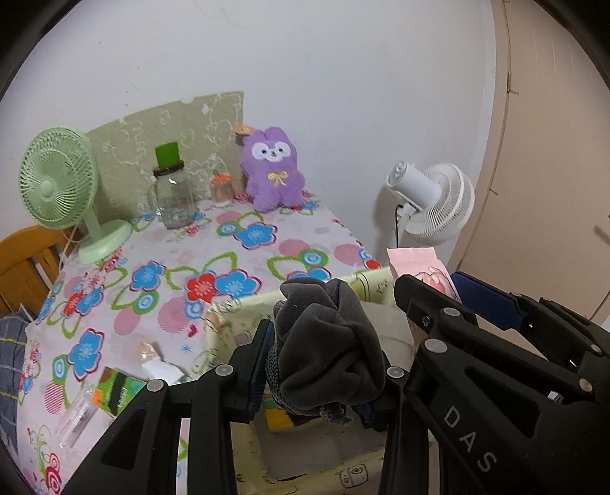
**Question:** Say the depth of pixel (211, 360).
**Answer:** That's 139 millimetres.

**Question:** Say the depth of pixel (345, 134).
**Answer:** That's 609 millimetres.

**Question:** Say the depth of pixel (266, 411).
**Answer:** That's 172 millimetres.

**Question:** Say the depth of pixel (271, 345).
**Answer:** That's 95 millimetres.

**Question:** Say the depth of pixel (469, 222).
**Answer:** That's 984 millimetres.

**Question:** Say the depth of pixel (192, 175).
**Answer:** That's 531 millimetres.

